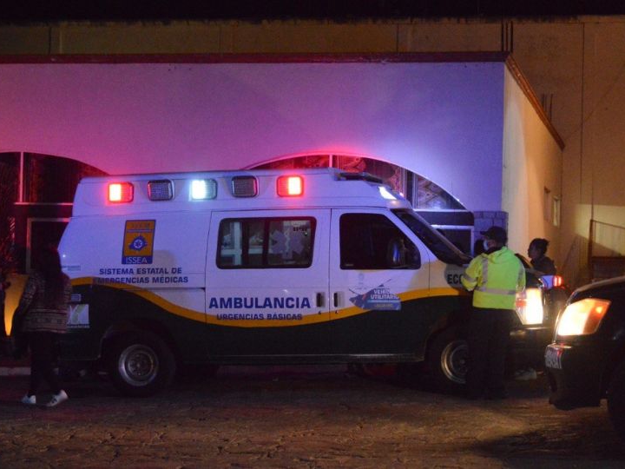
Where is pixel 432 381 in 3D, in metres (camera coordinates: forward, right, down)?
(11.26, 1.34, 1.65)

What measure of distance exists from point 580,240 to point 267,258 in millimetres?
17496

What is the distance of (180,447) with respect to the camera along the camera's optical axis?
8232 millimetres

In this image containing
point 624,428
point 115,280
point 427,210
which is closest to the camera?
point 624,428

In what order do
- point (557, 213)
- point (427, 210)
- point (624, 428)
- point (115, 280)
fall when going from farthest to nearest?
point (557, 213)
point (427, 210)
point (115, 280)
point (624, 428)

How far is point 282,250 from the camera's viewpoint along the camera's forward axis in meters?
11.1

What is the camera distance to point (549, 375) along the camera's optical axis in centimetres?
818

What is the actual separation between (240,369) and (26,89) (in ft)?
21.8

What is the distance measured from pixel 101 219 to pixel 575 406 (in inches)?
237

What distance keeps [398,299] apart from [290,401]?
158 centimetres

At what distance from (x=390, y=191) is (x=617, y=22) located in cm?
1747

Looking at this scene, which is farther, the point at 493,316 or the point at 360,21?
the point at 360,21

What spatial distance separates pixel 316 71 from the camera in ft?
53.4

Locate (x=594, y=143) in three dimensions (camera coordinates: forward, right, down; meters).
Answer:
(26.61, 7.48, -2.41)

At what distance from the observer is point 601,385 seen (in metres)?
7.69

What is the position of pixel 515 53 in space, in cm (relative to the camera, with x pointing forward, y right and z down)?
(2651, 535, -478)

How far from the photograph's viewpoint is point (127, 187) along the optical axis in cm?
1158

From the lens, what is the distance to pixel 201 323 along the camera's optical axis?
11.2 m

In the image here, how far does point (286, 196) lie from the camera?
36.4ft

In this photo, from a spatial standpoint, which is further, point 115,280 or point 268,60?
point 268,60

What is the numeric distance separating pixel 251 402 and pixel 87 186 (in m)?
3.20

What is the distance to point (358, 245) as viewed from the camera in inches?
432

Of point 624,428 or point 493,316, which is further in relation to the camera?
point 493,316
